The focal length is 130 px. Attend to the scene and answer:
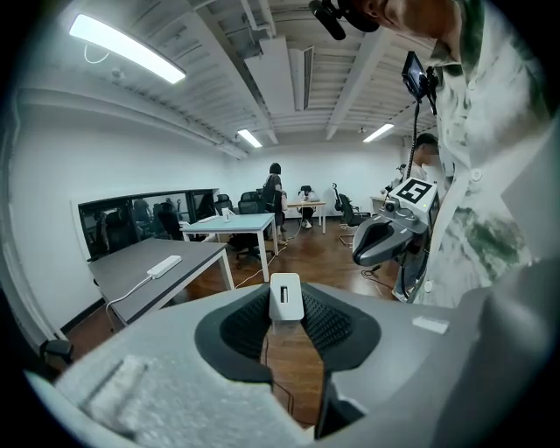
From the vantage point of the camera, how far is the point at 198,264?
659 millimetres

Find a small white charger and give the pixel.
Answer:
(285,297)

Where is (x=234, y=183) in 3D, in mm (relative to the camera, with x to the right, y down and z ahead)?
(-1572, -1336, 4277)

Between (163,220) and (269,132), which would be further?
(269,132)

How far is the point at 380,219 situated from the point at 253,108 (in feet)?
8.60

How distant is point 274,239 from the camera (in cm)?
209.1

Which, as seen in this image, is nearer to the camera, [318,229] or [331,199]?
[318,229]

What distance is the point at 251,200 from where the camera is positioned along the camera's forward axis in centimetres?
207.6

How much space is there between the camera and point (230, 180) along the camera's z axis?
4.28 metres

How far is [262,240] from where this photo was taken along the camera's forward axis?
4.591ft

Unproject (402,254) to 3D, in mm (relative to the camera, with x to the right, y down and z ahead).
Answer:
(222, 58, 187)

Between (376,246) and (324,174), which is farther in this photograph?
(324,174)

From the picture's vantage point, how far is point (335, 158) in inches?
142.76

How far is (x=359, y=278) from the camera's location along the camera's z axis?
143.7 centimetres

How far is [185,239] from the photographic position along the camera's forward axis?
1513 millimetres

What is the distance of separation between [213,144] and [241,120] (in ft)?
2.95

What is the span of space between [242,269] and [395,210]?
6.456 ft

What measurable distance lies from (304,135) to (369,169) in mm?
2272
